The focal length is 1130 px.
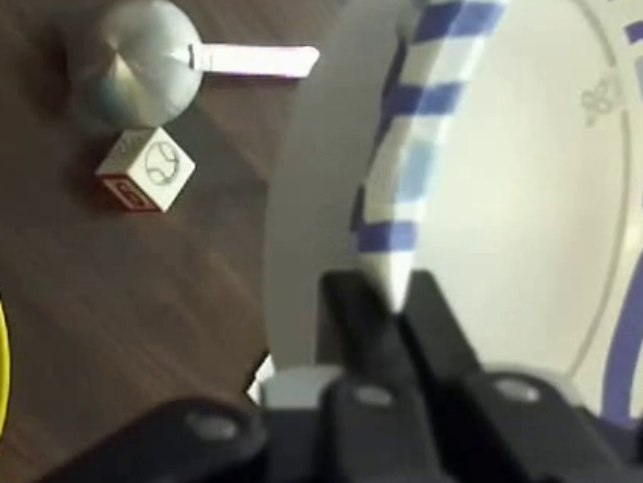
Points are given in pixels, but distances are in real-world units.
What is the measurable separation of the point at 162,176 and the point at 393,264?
1.285ft

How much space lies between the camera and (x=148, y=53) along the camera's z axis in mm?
523

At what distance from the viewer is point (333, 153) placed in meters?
0.179

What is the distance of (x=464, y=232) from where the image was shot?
22.6cm

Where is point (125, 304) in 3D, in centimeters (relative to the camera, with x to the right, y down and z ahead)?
(-9.9, 3.2, 56.0)

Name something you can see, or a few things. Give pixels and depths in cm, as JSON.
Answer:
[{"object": "patterned paper bowl", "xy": [563, 130], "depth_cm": 23.5}]

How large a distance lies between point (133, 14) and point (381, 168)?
0.393 m

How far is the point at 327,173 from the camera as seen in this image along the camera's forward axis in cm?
17.9

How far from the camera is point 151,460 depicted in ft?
0.367

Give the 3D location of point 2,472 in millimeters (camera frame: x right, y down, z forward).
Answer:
(-148, 107, 513)

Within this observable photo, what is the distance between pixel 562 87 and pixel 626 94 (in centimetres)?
1.6

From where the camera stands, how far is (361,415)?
124mm

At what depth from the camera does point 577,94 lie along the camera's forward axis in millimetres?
234

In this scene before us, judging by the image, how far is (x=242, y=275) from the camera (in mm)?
615

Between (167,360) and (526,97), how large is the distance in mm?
383
